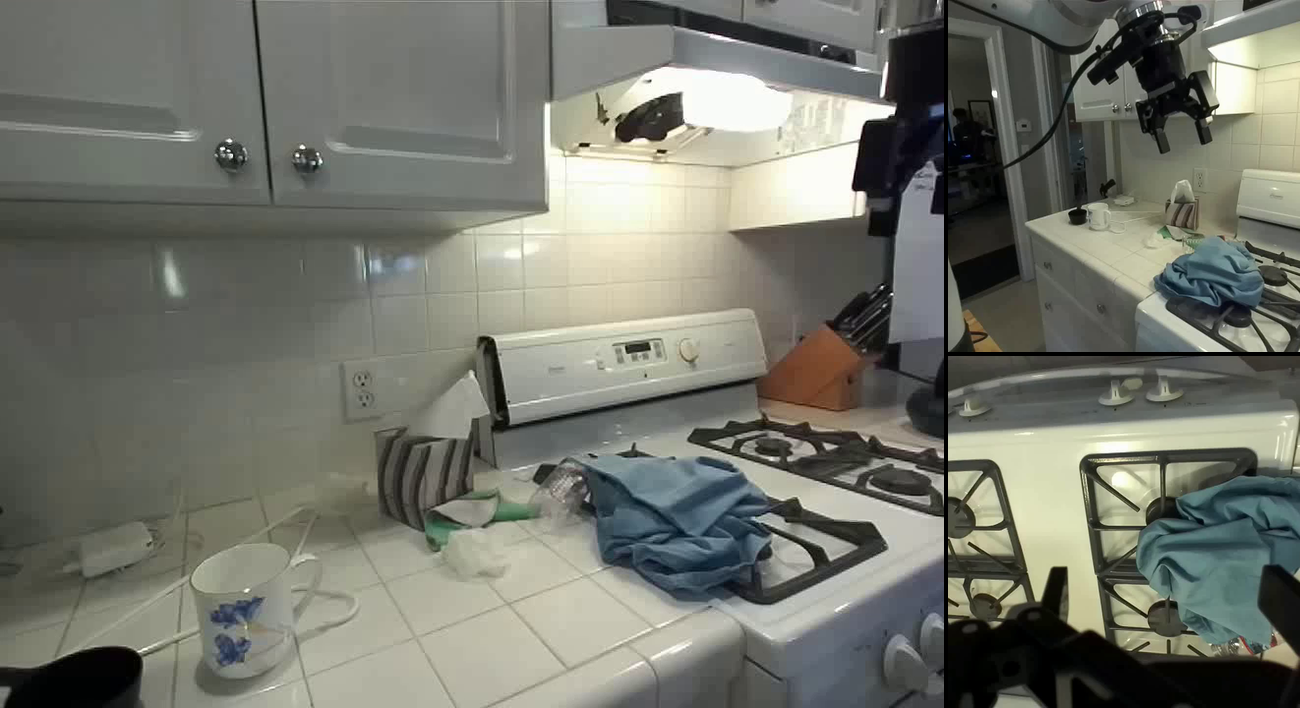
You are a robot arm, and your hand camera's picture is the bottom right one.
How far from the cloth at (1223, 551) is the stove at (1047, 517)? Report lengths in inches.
11.9 in.
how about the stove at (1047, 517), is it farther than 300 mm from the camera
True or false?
True.
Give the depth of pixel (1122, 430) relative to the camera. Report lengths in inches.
20.8 in.
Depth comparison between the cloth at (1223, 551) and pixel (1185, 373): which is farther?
Pixel (1185, 373).
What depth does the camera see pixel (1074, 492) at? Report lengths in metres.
0.593 m.
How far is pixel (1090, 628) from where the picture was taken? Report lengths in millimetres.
746 mm.
